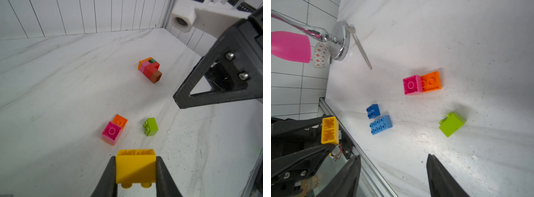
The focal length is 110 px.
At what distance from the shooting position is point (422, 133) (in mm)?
234

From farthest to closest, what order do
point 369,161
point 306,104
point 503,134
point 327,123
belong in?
point 306,104 > point 369,161 > point 503,134 > point 327,123

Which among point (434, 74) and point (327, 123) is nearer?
point (327, 123)

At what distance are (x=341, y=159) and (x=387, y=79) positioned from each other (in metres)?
0.378

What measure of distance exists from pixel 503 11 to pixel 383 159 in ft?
1.172

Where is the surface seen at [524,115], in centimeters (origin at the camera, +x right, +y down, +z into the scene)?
(15.3, 2.0, 15.3)

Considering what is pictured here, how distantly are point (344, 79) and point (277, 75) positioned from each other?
0.311 m

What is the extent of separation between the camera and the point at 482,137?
0.177 meters

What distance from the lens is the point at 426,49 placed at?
0.230m

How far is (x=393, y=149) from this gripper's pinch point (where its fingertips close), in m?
0.199

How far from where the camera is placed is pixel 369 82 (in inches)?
13.36

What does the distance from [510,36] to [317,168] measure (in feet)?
1.061

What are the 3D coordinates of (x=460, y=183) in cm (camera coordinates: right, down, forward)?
(9.5, 13.4, 19.4)

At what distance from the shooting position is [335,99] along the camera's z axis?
0.485 metres

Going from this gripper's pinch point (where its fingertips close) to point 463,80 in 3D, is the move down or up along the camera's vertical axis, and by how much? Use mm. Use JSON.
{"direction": "up", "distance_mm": 78}

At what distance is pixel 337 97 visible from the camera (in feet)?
1.562

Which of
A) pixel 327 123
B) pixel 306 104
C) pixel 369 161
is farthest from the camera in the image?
pixel 306 104

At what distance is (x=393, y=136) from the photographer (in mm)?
280

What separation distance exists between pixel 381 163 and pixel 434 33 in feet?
1.065

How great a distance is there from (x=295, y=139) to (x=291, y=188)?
0.061 meters

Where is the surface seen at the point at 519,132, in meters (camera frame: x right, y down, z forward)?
(0.149, 0.041, 0.156)

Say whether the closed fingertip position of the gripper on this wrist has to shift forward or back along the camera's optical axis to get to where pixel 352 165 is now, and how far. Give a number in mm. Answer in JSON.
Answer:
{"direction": "back", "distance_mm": 17}

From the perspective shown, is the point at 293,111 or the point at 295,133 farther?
the point at 293,111

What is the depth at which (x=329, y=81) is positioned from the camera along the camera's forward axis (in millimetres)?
529

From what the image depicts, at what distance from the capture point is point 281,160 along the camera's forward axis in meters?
0.118

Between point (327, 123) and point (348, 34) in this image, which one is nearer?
point (327, 123)

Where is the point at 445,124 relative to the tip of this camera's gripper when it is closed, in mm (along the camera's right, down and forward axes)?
(73, -13, 83)
